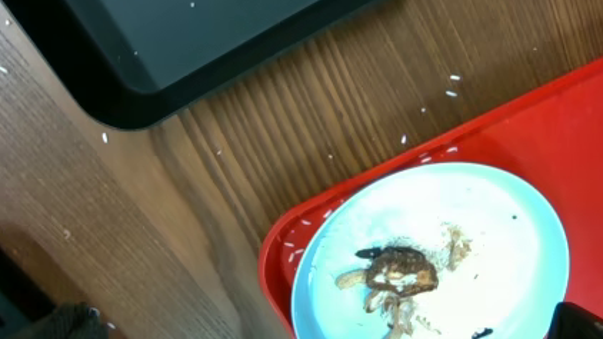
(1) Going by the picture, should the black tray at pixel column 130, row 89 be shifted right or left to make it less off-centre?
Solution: right
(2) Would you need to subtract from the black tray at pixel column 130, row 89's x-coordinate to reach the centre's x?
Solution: no
